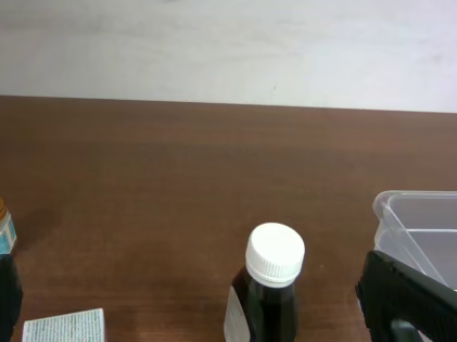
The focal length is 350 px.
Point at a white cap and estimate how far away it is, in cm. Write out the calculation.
Location: (275, 251)
Edge pixels: (266, 286), (282, 225)
Size in pixels = √((282 - 266)² + (286 - 225)²) = 63 px
Physical size ≈ 3.3 cm
Distance from the camera = focal length × physical size / size in pixels = 350 × 3.3 / 63 = 18.3 cm
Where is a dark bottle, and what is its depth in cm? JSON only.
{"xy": [261, 307], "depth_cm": 19.2}
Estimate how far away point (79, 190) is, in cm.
39.7
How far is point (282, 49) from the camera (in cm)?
57.9
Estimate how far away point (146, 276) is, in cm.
30.0
